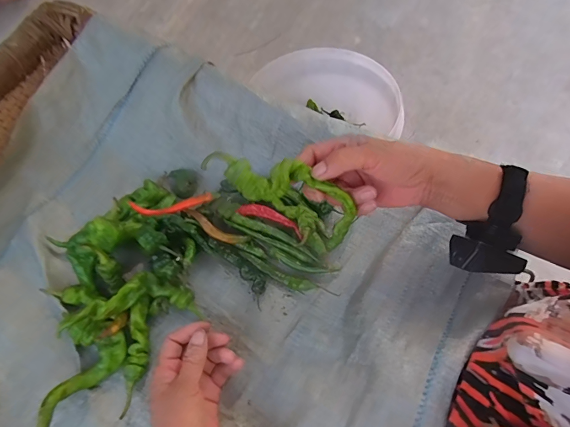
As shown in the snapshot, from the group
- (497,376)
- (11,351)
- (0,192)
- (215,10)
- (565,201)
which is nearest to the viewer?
(497,376)

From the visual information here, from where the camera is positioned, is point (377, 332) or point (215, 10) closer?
point (377, 332)

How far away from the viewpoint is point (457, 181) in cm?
32.9

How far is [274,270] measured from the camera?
432 millimetres

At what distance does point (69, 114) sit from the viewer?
18.54 inches

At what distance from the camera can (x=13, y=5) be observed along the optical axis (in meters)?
1.612

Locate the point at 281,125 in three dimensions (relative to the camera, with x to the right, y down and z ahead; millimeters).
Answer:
(-5, -113, 457)

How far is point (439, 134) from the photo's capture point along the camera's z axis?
3.791ft

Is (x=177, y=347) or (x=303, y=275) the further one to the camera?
(x=303, y=275)

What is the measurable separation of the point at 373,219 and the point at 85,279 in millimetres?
342

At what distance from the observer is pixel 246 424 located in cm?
35.8

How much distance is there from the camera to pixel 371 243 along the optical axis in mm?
439

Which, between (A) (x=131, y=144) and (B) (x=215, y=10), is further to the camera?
(B) (x=215, y=10)

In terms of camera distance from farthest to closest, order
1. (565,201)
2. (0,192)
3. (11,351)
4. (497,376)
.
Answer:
(0,192) → (11,351) → (565,201) → (497,376)

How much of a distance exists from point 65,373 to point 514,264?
18.39 inches

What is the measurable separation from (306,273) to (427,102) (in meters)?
0.959

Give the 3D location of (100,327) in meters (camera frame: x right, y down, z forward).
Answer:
(-0.198, 0.122, 0.383)

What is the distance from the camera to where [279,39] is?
1.344m

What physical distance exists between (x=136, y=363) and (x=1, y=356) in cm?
15.2

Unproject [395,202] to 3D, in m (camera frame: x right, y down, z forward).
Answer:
(0.111, -0.011, 0.357)

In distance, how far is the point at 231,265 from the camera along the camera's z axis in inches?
17.29

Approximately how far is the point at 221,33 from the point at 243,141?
3.640 feet

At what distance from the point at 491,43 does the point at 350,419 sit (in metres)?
1.480
